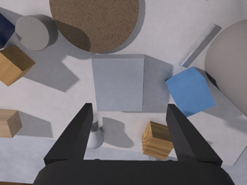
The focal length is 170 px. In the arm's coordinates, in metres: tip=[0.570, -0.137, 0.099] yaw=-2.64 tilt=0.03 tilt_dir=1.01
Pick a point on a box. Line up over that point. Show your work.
Box: pixel (118, 81)
Going straight down, the gripper lands at: (130, 80)
Offset right in the image: about -0.014 m
Offset up in the image: about -0.003 m
Image right, in the arm's axes = (cos(yaw), sin(yaw)) = (cos(-2.64), sin(-2.64)) = (-0.877, -0.481)
Image up, in the arm's axes = (-sin(yaw), cos(yaw)) = (0.481, -0.877)
Move = offset right * image right + offset up * image up = -0.014 * (-0.877, -0.481) + (-0.003) * (0.481, -0.877) = (0.011, 0.009) m
Target = tip + move = (0.570, -0.137) + (0.011, 0.009) = (0.581, -0.128) m
Length of the move = sqrt(0.011^2 + 0.009^2) = 0.014 m
Lined up already (within 0.02 m)? 0.014 < 0.02, so yes
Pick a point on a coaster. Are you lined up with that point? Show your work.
Coaster: pixel (95, 22)
Going straight down, the gripper lands at: (130, 80)
Offset right in the image: about -0.041 m
Offset up in the image: about 0.064 m
Image right, in the arm's axes = (cos(yaw), sin(yaw)) = (cos(-2.64), sin(-2.64)) = (-0.877, -0.481)
Image up, in the arm's axes = (-sin(yaw), cos(yaw)) = (0.481, -0.877)
Move = offset right * image right + offset up * image up = -0.041 * (-0.877, -0.481) + 0.064 * (0.481, -0.877) = (0.067, -0.036) m
Target = tip + move = (0.570, -0.137) + (0.067, -0.036) = (0.637, -0.173) m
Length of the move = sqrt(0.067^2 + (-0.036)^2) = 0.076 m
Lined up (within 0.02 m)? 0.076 >= 0.02, so no
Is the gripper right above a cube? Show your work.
Cube: pixel (14, 64)
Going straight down, the gripper lands at: (130, 80)
Offset right in the image: about -0.133 m
Offset up in the image: about 0.020 m
Image right, in the arm's axes = (cos(yaw), sin(yaw)) = (cos(-2.64), sin(-2.64)) = (-0.877, -0.481)
Image up, in the arm's axes = (-sin(yaw), cos(yaw)) = (0.481, -0.877)
Move = offset right * image right + offset up * image up = -0.133 * (-0.877, -0.481) + 0.020 * (0.481, -0.877) = (0.126, 0.046) m
Target = tip + move = (0.570, -0.137) + (0.126, 0.046) = (0.696, -0.091) m
Length of the move = sqrt(0.126^2 + 0.046^2) = 0.134 m
Lined up (within 0.02 m)? 0.134 >= 0.02, so no
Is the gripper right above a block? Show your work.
Block: pixel (190, 91)
Going straight down, the gripper lands at: (130, 80)
Offset right in the image: about 0.069 m
Offset up in the image: about -0.004 m
Image right, in the arm's axes = (cos(yaw), sin(yaw)) = (cos(-2.64), sin(-2.64)) = (-0.877, -0.481)
Image up, in the arm's axes = (-sin(yaw), cos(yaw)) = (0.481, -0.877)
Move = offset right * image right + offset up * image up = 0.069 * (-0.877, -0.481) + (-0.004) * (0.481, -0.877) = (-0.062, -0.030) m
Target = tip + move = (0.570, -0.137) + (-0.062, -0.030) = (0.508, -0.167) m
Length of the move = sqrt((-0.062)^2 + (-0.030)^2) = 0.069 m
Lined up (within 0.02 m)? 0.069 >= 0.02, so no
